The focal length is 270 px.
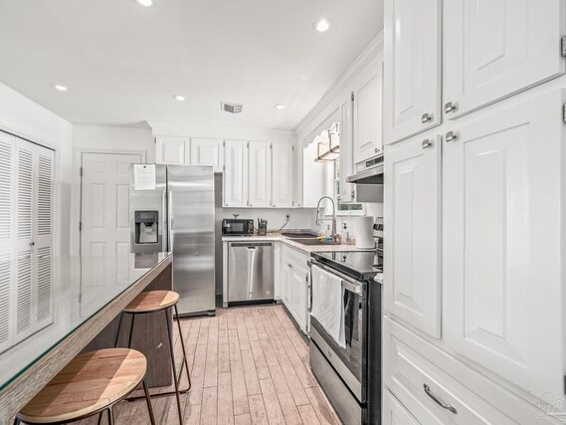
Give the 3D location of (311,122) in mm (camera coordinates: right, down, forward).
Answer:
(362, -1146, 3467)

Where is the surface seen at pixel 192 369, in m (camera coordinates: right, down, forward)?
(-0.72, 1.25, 2.11)

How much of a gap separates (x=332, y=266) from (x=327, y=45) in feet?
5.49

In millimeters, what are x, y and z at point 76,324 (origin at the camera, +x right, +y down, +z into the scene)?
(-499, 271, 626)

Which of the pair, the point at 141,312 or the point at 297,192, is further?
the point at 297,192

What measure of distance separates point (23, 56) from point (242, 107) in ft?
6.60

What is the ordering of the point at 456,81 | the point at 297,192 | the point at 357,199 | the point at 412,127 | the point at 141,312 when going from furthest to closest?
the point at 297,192
the point at 357,199
the point at 141,312
the point at 412,127
the point at 456,81

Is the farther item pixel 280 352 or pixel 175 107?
pixel 175 107

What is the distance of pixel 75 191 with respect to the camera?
380 cm

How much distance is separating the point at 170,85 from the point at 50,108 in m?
1.88

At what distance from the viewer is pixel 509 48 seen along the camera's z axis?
28.1 inches

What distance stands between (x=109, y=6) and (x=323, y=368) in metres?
2.75

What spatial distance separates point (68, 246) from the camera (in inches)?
147

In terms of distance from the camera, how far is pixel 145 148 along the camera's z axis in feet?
13.4

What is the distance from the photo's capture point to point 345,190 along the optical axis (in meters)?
2.48

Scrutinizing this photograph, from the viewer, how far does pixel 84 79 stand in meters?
2.57

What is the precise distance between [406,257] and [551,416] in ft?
1.84

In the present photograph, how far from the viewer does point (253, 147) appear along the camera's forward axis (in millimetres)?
3988

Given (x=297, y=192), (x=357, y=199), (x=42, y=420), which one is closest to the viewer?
(x=42, y=420)

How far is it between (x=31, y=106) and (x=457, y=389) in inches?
178

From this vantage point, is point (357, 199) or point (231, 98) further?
point (231, 98)

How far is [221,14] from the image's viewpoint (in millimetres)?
1761

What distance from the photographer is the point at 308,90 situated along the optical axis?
2.84 meters
